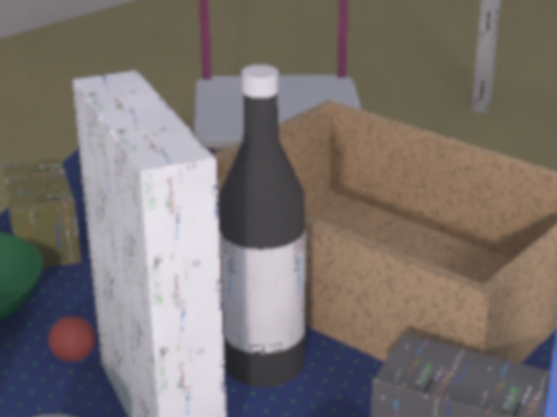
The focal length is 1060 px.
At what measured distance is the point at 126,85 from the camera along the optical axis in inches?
34.95

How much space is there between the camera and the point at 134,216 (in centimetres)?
79.0

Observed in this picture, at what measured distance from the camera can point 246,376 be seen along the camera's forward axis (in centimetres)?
100.2

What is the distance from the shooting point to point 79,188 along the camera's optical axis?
4.472 ft

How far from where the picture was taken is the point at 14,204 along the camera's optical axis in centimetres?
116.9

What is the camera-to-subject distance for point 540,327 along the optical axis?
104.4 centimetres

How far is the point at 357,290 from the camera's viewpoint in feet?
3.358

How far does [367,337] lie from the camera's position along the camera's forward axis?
1039 millimetres

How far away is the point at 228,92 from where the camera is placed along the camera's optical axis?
2.923 m

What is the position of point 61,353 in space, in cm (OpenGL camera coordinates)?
(-20.4, -13.7, -102.3)
